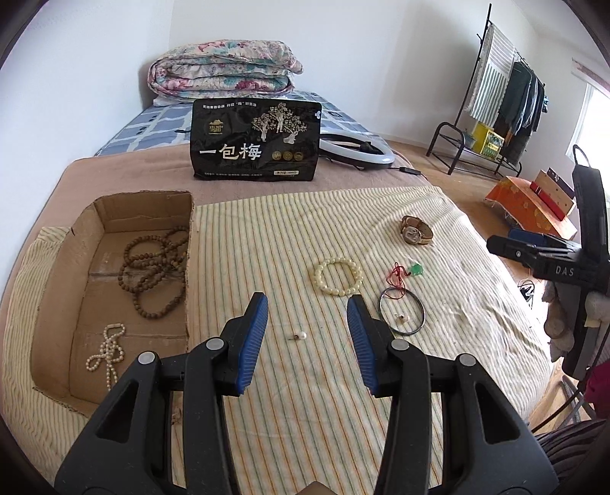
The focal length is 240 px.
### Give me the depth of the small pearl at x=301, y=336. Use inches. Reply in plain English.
Looking through the camera, the small pearl at x=301, y=336 is about 8.8 in away.

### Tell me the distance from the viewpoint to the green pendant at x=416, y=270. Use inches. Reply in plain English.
The green pendant at x=416, y=270 is at a depth of 12.4 in.

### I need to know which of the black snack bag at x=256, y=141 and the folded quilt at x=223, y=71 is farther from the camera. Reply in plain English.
Measured from the camera, the farther of the black snack bag at x=256, y=141 and the folded quilt at x=223, y=71 is the folded quilt.

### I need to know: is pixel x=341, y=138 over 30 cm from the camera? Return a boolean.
true

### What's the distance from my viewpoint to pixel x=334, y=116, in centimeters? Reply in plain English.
The estimated depth of pixel x=334, y=116 from the camera is 97.2 cm.

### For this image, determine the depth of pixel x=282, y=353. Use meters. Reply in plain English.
In camera coordinates, pixel x=282, y=353 has a depth of 0.209 m.

